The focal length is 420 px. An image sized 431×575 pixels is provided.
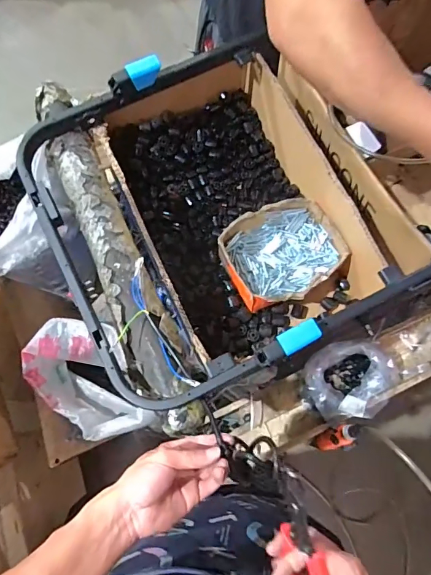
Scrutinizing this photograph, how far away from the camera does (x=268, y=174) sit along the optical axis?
0.847 m

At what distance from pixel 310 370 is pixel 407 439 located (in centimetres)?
87.4

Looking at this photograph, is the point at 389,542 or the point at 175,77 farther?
the point at 389,542

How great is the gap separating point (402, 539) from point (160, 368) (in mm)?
1141

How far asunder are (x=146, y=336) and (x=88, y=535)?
0.252m

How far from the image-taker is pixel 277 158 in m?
0.846

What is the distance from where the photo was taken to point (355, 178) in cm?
74.1

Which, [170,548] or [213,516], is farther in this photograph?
[213,516]

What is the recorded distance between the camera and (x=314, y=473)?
1.340m

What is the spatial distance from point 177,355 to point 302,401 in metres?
0.409

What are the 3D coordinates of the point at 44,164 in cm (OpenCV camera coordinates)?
(-28.4, -20.4, 70.1)

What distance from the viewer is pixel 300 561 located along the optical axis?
1.369 feet

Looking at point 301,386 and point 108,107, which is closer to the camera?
point 108,107

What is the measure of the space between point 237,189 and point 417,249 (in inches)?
14.06

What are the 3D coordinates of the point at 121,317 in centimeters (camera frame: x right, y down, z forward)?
(-13.3, 4.3, 60.1)

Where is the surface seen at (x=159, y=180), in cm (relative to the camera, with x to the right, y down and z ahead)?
(-10.7, -20.7, 81.6)

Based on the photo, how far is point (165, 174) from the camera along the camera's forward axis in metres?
0.819

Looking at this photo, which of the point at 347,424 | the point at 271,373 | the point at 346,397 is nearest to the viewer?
the point at 347,424

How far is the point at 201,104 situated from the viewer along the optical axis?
838mm

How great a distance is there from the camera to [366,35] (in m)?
0.417

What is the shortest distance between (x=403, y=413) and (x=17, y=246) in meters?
1.322

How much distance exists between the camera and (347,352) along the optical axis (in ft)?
2.712

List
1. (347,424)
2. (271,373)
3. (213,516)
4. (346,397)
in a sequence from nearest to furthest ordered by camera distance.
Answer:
(213,516) < (347,424) < (346,397) < (271,373)
